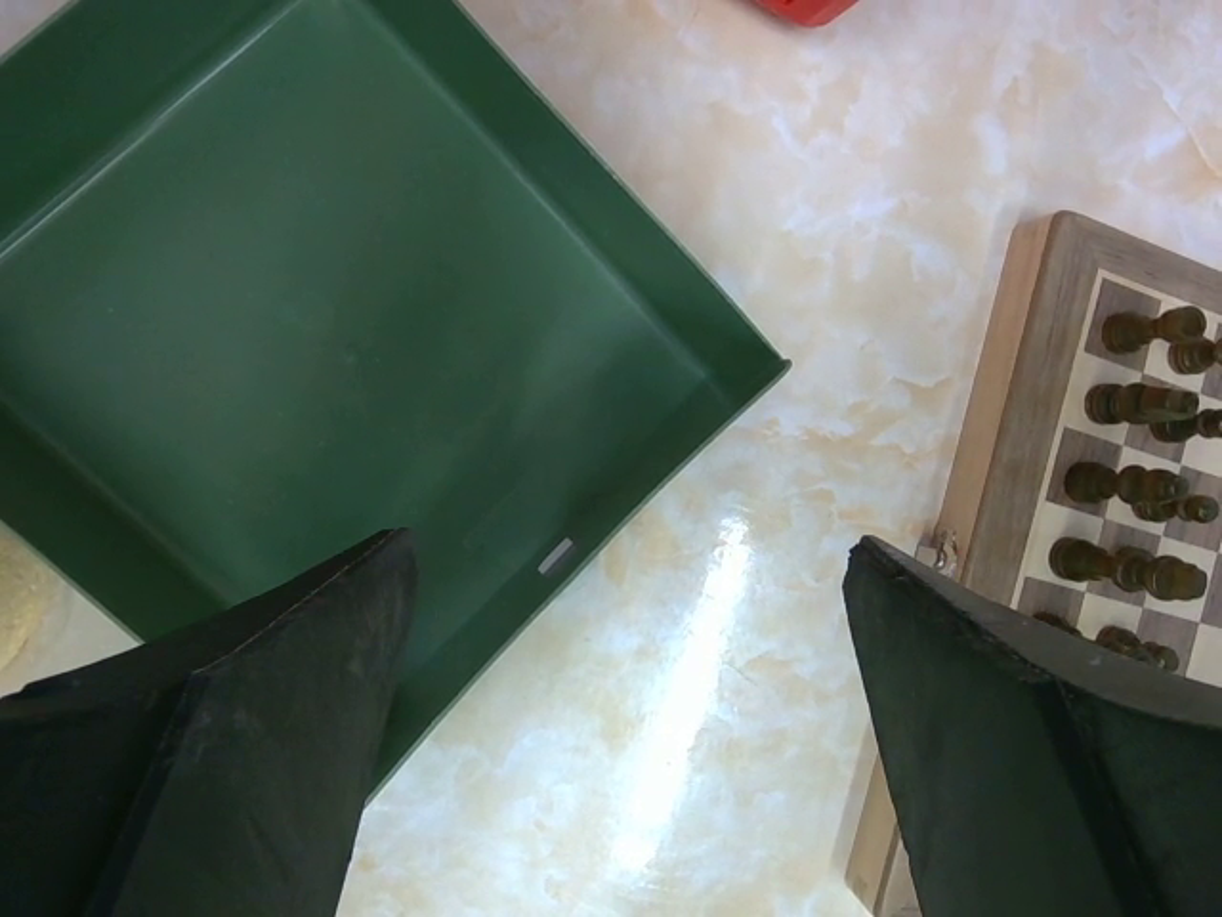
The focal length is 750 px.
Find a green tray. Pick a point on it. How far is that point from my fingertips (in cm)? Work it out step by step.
Where the fingertips would meet: at (625, 556), depth ≈ 14.9 cm
Green tray: at (287, 325), depth ≈ 25.1 cm
Ahead = object depth − fingertip depth = 25.1 − 14.9 = 10.2 cm
Right of the fingertips ≈ -11.4 cm
Down from the fingertips ≈ -6.4 cm
Total distance = √(ahead² + right² + down²) = √(10.2² + (-11.4)² + (-6.4)²) = 16.6 cm
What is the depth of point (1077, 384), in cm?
29.4
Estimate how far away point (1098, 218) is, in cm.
32.2
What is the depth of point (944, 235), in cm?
30.6
